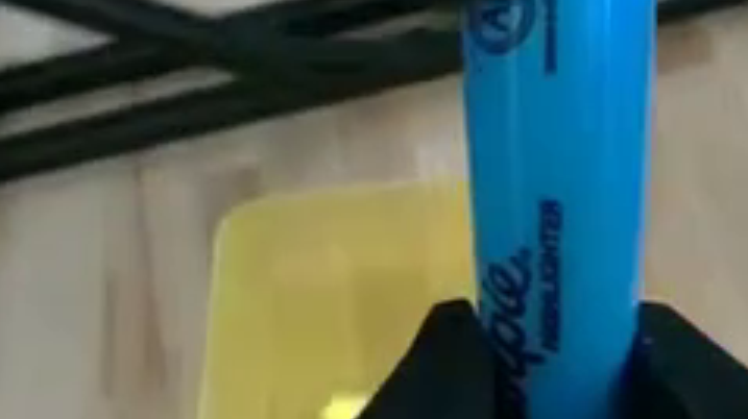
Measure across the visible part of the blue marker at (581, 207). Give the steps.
Real span: about 1.5 cm
Opposite edges: (474, 206), (643, 209)
Span in pixels = sqrt((643 - 474)^2 + (209 - 206)^2) = 169 px
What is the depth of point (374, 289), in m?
0.510
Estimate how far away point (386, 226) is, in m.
0.498
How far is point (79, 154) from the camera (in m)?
0.587
